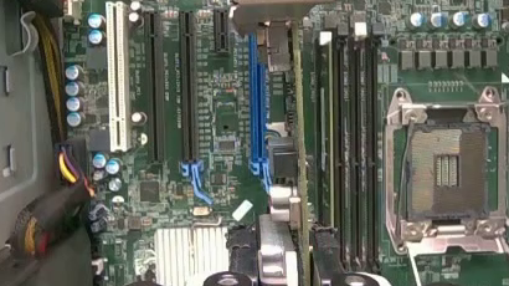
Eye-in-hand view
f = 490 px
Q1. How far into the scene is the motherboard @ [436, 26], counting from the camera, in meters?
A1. 0.289 m

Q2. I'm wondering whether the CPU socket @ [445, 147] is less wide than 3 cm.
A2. no

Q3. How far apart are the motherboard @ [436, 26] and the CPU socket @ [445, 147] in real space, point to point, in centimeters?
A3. 7.3 cm

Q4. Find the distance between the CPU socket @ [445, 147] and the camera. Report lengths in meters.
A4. 0.297 m

